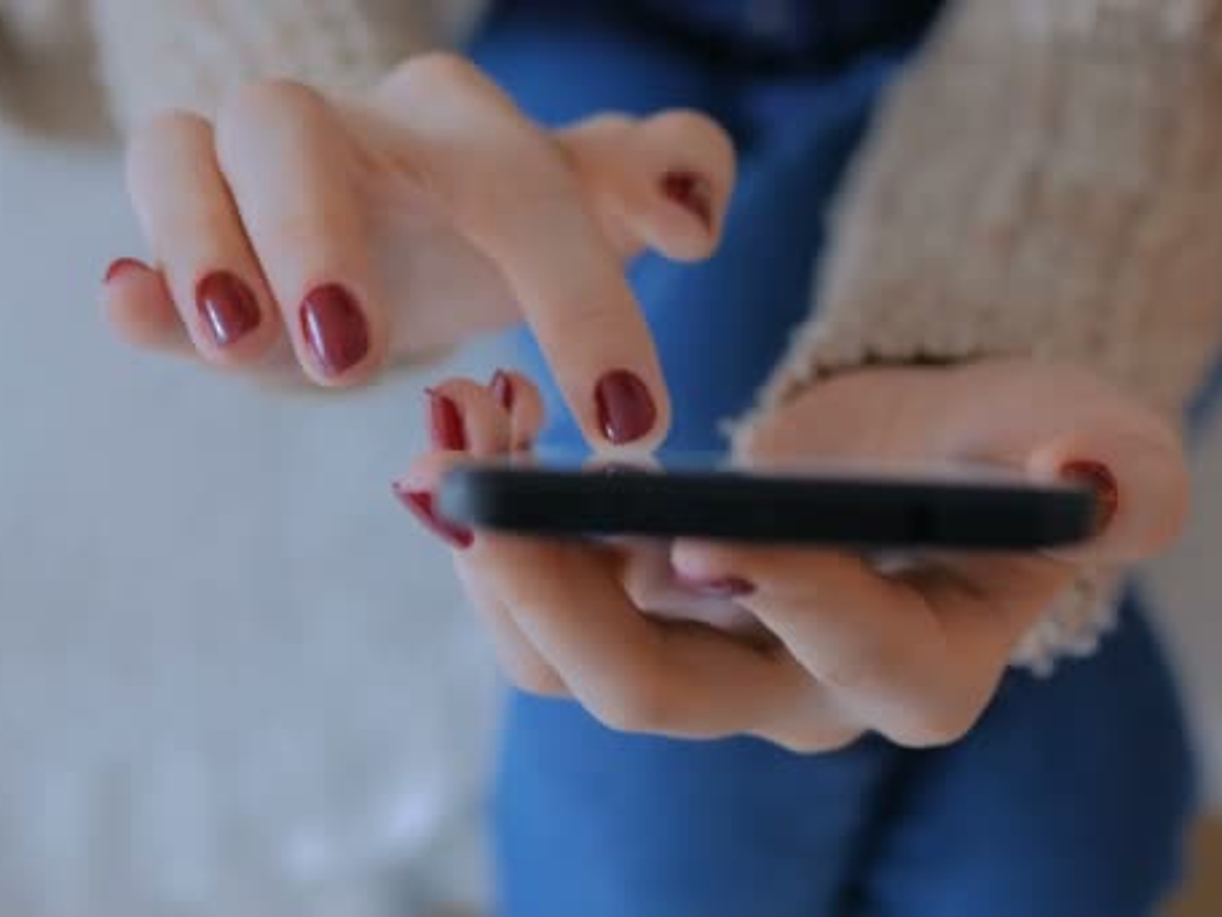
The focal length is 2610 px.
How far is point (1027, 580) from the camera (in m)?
0.70
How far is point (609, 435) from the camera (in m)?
0.64
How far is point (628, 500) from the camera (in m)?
0.56
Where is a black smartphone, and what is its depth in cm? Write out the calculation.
Position in the image: (767, 502)
Edge pixels: (440, 492), (1094, 513)
Apparent size = sqrt((1094 - 440)^2 + (513 - 492)^2) = 654 px
Real size ≈ 14.0 cm
Depth = focal length * real size / apparent size = 2610 * 14.0 / 654 = 55.9 cm
